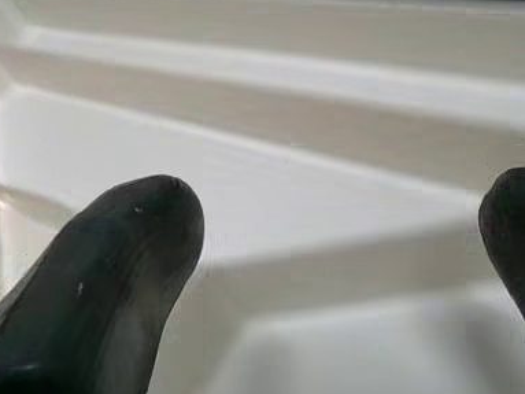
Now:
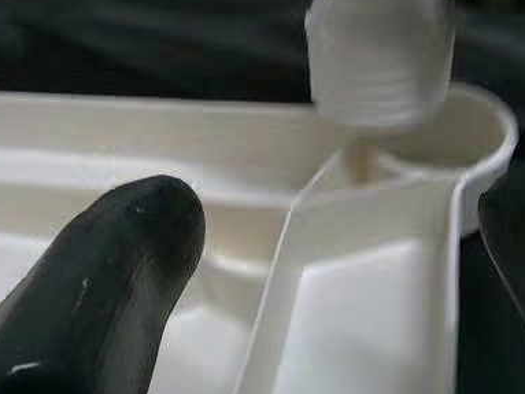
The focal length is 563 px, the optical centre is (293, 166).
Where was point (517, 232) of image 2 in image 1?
on the gripper
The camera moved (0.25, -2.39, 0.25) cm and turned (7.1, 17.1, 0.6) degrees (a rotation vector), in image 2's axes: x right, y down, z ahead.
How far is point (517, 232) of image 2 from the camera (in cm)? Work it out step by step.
Match in image 1: it moves with the camera, so can't triangulate
Depth ≈ 8.7 cm
